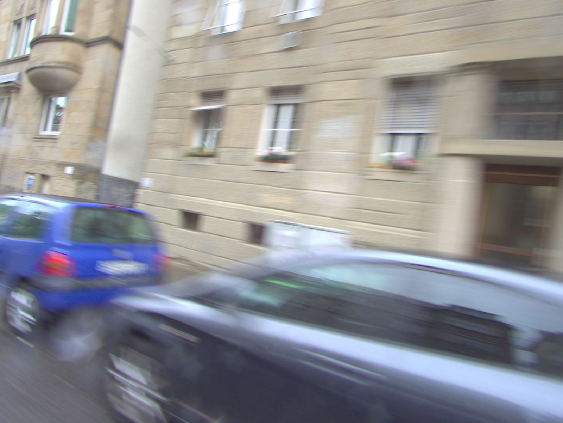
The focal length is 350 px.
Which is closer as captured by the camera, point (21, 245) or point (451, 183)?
point (21, 245)

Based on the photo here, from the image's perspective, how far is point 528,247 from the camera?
5.29m

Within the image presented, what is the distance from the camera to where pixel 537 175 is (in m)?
5.33

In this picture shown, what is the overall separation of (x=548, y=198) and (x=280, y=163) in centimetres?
469

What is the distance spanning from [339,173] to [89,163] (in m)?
8.97

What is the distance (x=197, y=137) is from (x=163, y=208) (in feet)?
6.63

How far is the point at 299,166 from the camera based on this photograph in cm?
721

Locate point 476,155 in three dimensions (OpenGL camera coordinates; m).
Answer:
(3.02, 0.83, -5.37)

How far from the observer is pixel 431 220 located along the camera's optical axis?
575cm

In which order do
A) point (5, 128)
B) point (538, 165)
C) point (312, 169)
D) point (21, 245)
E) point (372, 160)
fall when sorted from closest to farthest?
point (21, 245), point (538, 165), point (372, 160), point (312, 169), point (5, 128)

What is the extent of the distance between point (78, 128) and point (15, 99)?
538 centimetres

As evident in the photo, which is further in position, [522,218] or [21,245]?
[522,218]

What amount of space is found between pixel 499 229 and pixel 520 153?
1.19 meters

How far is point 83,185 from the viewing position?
1140 cm

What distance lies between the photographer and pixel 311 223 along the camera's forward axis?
270 inches

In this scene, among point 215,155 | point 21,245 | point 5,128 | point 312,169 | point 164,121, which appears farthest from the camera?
point 5,128

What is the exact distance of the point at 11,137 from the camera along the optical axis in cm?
1465

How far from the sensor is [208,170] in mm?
8550

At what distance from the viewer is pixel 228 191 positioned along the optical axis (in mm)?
8142

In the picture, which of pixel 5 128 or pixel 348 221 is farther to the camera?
pixel 5 128

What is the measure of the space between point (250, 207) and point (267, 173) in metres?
0.81

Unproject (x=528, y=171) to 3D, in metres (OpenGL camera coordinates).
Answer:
(3.85, 0.60, -5.39)

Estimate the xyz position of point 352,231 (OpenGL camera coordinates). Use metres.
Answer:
(1.31, -0.36, -6.39)
